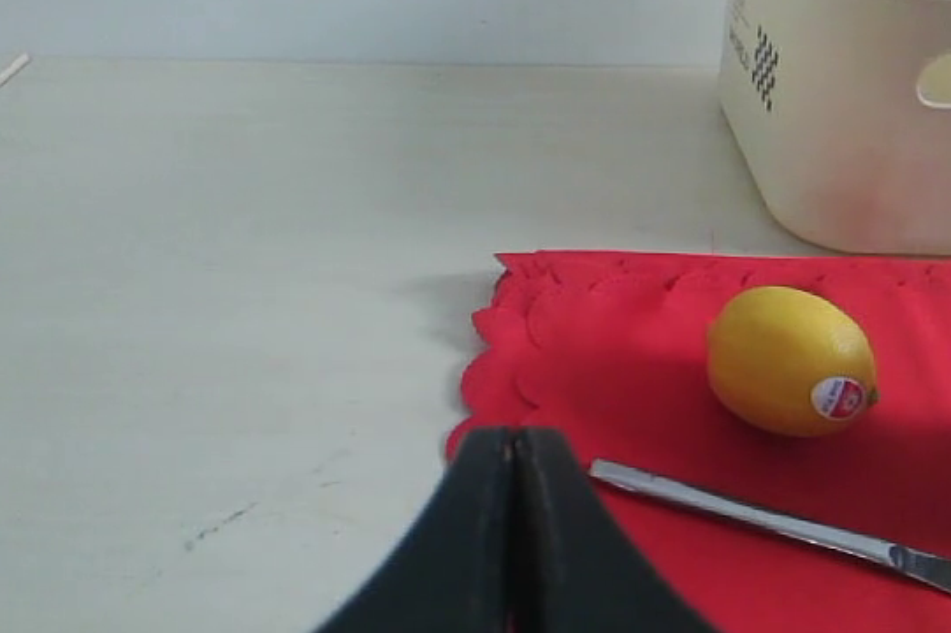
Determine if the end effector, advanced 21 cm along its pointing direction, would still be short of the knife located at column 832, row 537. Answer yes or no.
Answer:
No.
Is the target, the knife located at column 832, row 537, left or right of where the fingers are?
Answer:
Right.
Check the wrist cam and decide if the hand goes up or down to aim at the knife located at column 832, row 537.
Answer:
Down.
